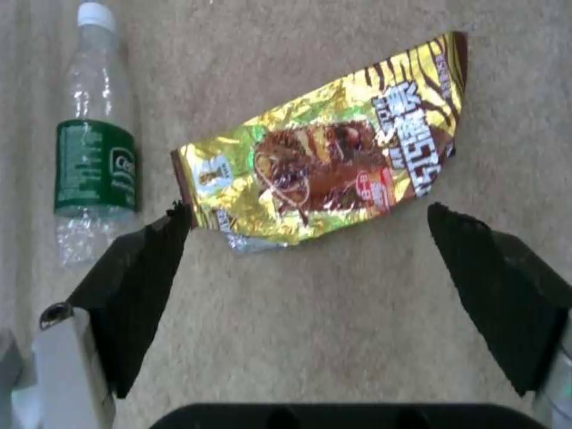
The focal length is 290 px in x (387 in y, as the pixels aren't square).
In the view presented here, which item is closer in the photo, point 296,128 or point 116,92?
point 296,128

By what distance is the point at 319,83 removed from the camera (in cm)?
20.9

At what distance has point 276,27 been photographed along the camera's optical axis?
22.6cm

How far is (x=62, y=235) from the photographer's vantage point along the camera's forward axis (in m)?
0.23

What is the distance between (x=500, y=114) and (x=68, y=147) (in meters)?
0.30

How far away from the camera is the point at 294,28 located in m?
0.22

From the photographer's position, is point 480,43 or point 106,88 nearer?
point 480,43

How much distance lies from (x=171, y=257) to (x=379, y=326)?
136 mm

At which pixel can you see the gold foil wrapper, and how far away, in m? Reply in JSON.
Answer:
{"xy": [325, 157], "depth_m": 0.193}

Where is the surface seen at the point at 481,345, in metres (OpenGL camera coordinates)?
(0.110, -0.056, -0.163)

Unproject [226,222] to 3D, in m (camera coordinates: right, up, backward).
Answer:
(-0.046, -0.005, -0.225)

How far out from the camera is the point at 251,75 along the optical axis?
0.23 meters

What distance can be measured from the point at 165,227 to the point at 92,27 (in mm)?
245

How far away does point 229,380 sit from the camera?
231 millimetres

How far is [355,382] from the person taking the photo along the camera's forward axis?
0.19 m

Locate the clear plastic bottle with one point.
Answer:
(96, 157)

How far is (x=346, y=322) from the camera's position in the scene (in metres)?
0.20

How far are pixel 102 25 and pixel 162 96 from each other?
0.07 m

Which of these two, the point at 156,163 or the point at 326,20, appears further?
the point at 156,163
